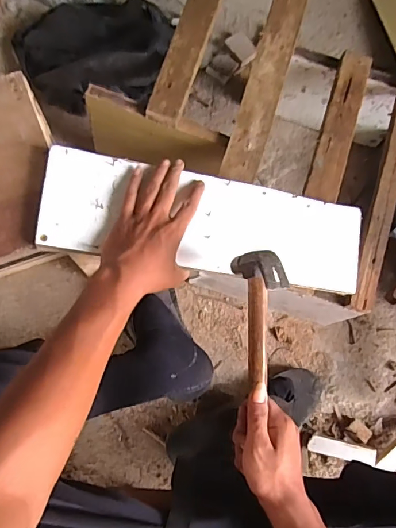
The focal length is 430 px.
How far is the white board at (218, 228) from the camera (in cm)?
54.2
